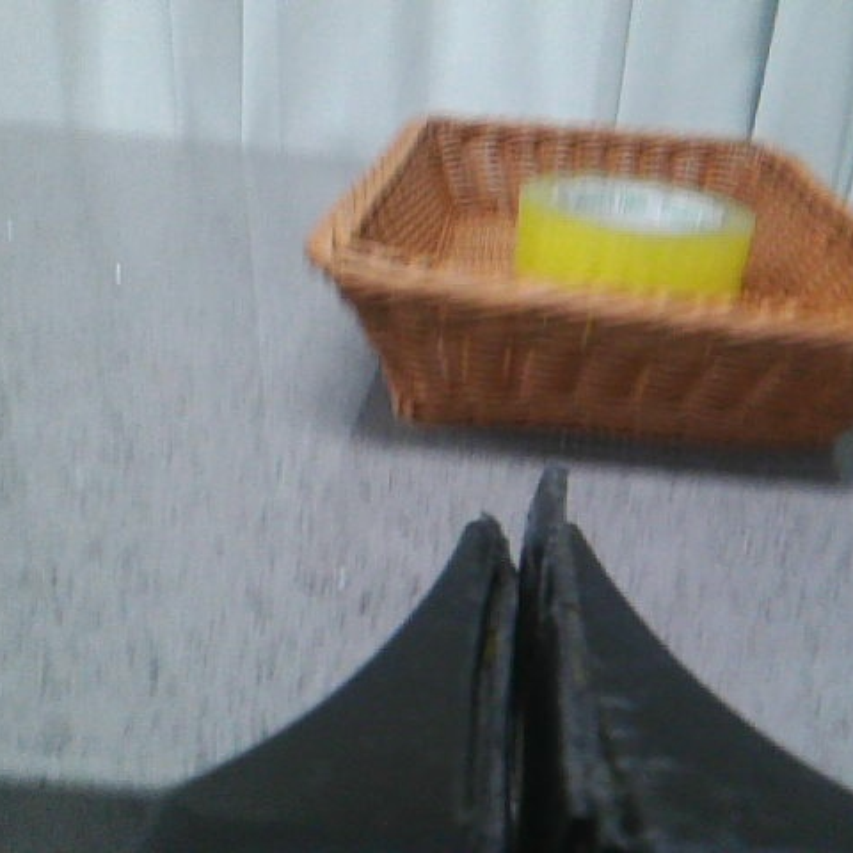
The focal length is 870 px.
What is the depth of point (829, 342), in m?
0.282
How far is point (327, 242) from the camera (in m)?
0.301
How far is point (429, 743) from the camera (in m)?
0.066
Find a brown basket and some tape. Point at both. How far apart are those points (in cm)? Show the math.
Brown basket: at (839, 318), depth ≈ 28.6 cm
Tape: at (649, 239), depth ≈ 36.4 cm
Difference in the image plane ≈ 6.5 cm
Depth difference = 36.4 − 28.6 = 7.8 cm
Total distance = √(difference in the image plane² + depth difference²) = √(6.5² + 7.8²) = 10.2 cm
